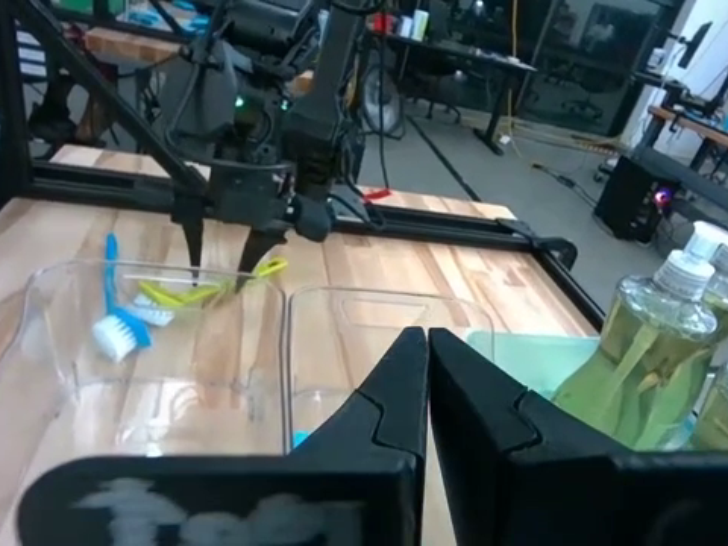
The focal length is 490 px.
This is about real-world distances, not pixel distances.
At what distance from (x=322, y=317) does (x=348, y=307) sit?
0.04 meters

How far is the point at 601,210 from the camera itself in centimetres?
374.6

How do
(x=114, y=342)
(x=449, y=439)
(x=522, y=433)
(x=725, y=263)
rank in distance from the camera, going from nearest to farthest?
(x=522, y=433)
(x=449, y=439)
(x=725, y=263)
(x=114, y=342)

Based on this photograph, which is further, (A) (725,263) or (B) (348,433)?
(A) (725,263)

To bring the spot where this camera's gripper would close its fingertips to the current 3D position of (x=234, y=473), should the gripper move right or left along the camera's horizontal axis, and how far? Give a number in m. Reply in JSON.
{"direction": "left", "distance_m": 0.026}

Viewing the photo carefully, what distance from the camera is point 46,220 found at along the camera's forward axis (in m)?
0.59

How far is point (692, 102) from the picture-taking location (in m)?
3.51

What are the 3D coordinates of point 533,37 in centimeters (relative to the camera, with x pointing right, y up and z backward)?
(155.1, 216.1, -439.9)

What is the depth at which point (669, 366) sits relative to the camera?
12.15 inches

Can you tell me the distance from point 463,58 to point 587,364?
179.89 inches

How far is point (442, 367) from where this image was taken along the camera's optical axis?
8.5 cm

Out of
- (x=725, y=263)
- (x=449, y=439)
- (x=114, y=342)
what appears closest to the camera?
(x=449, y=439)

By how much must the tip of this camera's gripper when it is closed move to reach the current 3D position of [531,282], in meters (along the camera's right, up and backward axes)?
(0.233, 0.004, -0.612)

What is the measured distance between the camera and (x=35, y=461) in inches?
13.49

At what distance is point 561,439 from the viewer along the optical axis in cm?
5.9

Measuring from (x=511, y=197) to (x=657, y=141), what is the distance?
1457mm

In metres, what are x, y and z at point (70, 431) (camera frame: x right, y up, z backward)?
(-0.212, -0.115, -0.367)

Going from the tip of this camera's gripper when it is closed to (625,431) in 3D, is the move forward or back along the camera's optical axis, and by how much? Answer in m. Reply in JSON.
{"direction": "forward", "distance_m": 0.227}

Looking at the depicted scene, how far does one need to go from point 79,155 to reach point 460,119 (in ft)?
14.99

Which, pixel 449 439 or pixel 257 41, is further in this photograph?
pixel 257 41

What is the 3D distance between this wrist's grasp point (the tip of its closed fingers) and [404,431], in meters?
0.05

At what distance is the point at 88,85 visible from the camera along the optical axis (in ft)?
1.91

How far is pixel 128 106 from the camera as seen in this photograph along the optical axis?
601mm

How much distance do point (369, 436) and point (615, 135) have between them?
5.52 m

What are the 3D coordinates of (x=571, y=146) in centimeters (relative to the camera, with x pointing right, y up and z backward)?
(212.5, 129.9, -491.8)

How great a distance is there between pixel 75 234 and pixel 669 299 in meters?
0.59

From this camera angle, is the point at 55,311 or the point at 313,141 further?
the point at 313,141
